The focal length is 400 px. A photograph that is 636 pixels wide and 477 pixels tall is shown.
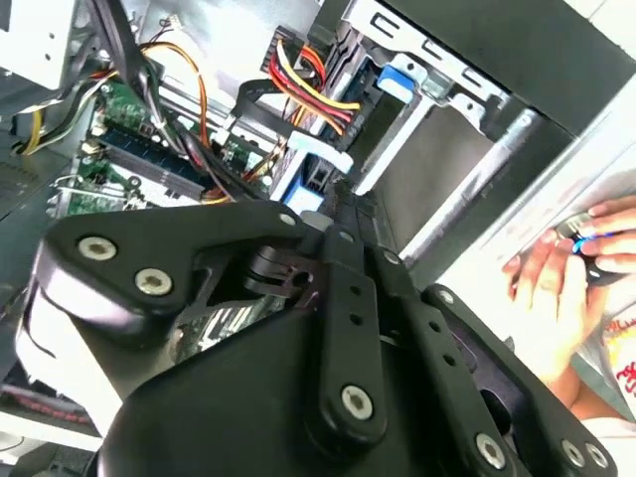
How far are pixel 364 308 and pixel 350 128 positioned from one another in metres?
0.123

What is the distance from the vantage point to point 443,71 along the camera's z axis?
0.552 ft

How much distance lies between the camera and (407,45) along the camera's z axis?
0.533 ft

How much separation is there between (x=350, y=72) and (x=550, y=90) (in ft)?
0.292

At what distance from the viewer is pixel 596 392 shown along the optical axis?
63.8 cm

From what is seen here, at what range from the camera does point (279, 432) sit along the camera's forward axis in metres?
0.061

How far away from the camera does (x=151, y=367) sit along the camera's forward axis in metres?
0.068

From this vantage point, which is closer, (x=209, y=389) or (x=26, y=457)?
(x=209, y=389)

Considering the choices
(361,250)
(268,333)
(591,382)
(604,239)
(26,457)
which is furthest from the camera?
(26,457)

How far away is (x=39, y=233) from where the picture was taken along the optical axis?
0.354 metres

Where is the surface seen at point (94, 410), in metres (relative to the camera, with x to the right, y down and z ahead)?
(-0.039, 0.030, 0.068)

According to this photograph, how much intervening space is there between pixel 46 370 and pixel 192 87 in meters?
0.299

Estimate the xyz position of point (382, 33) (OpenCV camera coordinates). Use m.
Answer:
(0.027, -0.083, 0.160)

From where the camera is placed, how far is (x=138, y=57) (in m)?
0.219

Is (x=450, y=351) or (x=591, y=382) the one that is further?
(x=591, y=382)

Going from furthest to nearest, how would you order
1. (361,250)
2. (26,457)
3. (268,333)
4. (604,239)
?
(26,457) > (604,239) > (361,250) > (268,333)

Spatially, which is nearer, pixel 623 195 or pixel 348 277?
pixel 348 277

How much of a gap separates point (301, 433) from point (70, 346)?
0.140 ft

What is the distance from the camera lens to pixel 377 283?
11.3 cm

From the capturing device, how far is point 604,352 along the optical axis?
2.052 feet

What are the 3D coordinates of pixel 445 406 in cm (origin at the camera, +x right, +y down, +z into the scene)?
(2.3, 3.1, 7.0)

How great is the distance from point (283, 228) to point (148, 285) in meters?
0.047
